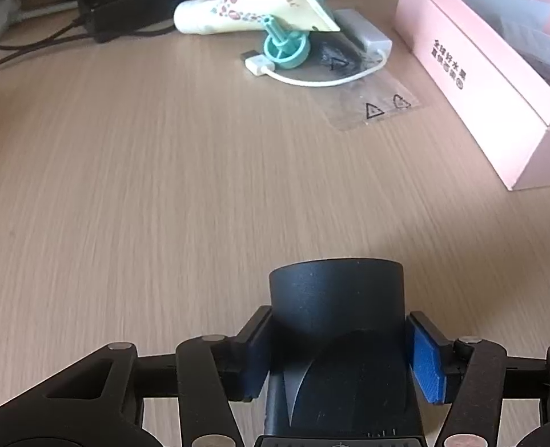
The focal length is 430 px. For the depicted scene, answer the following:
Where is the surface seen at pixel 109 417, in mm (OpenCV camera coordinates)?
(-31, 34, 67)

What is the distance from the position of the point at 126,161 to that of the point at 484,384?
0.686 ft

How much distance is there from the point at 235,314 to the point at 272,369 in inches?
2.07

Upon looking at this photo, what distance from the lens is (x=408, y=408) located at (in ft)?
0.37

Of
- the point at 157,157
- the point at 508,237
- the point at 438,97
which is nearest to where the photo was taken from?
the point at 508,237

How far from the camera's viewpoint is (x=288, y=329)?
0.13 metres

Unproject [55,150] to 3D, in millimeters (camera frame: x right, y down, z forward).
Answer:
(-134, -43, 232)

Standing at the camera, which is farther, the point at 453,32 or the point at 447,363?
the point at 453,32

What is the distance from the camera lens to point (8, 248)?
0.19 metres

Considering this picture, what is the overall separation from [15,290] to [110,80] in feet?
0.54

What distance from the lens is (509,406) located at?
14.8 centimetres

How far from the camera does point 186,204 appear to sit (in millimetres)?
211

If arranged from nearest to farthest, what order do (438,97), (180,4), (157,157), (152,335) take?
(152,335)
(157,157)
(438,97)
(180,4)

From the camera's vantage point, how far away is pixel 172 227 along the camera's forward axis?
203 mm

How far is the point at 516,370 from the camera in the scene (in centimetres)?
8.1

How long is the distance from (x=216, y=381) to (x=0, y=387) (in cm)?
13.3

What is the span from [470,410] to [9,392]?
6.92 inches

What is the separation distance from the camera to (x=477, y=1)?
1.041ft

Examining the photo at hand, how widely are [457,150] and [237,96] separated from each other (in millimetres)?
143

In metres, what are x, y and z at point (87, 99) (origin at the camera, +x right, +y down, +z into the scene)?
(-0.129, -0.082, 0.263)

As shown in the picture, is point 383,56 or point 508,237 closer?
point 508,237

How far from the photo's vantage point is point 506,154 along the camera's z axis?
0.22 metres

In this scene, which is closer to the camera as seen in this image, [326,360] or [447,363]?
[447,363]
